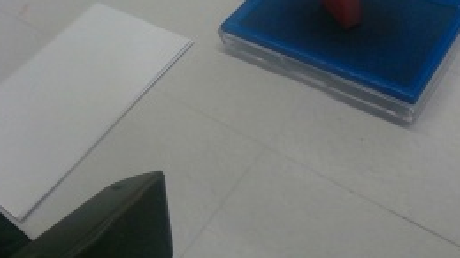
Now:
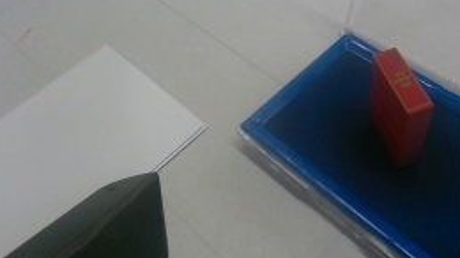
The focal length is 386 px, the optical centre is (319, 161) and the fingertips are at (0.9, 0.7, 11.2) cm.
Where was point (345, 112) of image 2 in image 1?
[301, 2]
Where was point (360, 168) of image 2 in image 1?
[317, 35]
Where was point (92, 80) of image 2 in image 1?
[90, 29]
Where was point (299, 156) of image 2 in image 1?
[270, 37]
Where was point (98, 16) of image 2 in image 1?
out of view
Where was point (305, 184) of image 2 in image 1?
[279, 54]
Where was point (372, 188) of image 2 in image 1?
[328, 44]
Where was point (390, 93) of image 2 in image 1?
out of view
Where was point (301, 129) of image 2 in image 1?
[269, 21]
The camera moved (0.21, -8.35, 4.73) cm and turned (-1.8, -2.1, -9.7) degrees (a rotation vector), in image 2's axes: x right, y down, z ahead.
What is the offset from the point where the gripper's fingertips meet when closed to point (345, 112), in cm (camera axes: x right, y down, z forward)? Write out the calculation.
Same point in image 1: (301, 2)
Lens distortion: small
Corrected for the turn = (301, 2) rotated by (1.8, 2.1, 9.7) degrees = (343, -12)
Disparity in y = -12 - 112 = -124 px
Pixels from centre = -12 - 161 = -173 px
Depth = (focal length · move down - pixels from centre · move ahead) / disparity = (386 · (-8.35) - (-173) · 4.73) / (-124) = (-3223.1 - (-818.29)) / (-124) = -2404.81 / (-124) = 19.4 cm
Right of the camera = (x - centre x) · depth / focal length = (345 - 319) · 19.4 / 386 = 1.3 cm
Down from the camera = (y - centre y) · depth / focal length = (112 - 161) · 19.4 / 386 = -2.5 cm
Offset = (right, down, depth) - fingertips = (1.3, -2.5, 19.4) - (0.9, 0.7, 11.2) = (0.4, -3.2, 8.2) cm
Would the fingertips close on that exact spot? no
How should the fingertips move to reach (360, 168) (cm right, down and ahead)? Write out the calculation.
Same point in image 1: (317, 35)
Lens distortion: small
Corrected for the turn = (317, 35) rotated by (1.8, 2.1, 9.7) degrees = (354, 24)
Disparity in y = 24 - 168 = -144 px
Pixels from centre = 24 - 161 = -137 px
Depth = (focal length · move down - pixels from centre · move ahead) / disparity = (386 · (-8.35) - (-137) · 4.73) / (-144) = (-3223.1 - (-648.01)) / (-144) = -2575.09 / (-144) = 17.9 cm
Right of the camera = (x - centre x) · depth / focal length = (360 - 319) · 17.9 / 386 = 1.9 cm
Down from the camera = (y - centre y) · depth / focal length = (168 - 161) · 17.9 / 386 = 0.3 cm
Offset = (right, down, depth) - fingertips = (1.9, 0.3, 17.9) - (0.9, 0.7, 11.2) = (1.0, -0.4, 6.7) cm
Would the fingertips close on that exact spot? no
